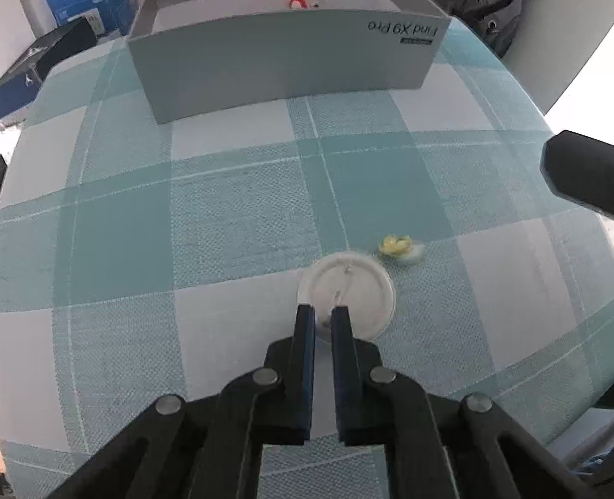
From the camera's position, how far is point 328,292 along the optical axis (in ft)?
0.408

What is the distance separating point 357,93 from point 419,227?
9.9cm

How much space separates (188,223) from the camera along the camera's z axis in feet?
0.464

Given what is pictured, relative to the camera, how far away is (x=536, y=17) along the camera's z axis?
0.263 metres

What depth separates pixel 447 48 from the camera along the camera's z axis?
0.712 feet

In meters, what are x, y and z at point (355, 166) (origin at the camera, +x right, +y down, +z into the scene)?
(0.026, -0.044, 0.160)

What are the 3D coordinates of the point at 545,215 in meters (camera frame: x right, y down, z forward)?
(0.157, -0.022, 0.159)

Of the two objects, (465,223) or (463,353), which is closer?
(463,353)

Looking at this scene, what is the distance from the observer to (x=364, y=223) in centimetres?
14.8

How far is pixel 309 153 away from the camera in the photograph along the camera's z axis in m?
0.161

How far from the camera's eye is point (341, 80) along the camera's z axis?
0.555ft

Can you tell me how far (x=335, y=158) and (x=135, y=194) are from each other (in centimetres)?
11.0

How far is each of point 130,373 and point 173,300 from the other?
4.0cm

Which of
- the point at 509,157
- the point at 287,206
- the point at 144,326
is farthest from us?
the point at 509,157

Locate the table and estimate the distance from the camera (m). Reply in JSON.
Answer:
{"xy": [118, 209], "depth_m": 0.141}

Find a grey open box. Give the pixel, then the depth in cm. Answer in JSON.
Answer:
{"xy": [285, 57], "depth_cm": 14.4}

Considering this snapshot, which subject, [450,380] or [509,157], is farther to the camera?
[509,157]

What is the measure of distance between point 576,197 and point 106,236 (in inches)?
7.47

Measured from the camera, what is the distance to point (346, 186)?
15.5 centimetres
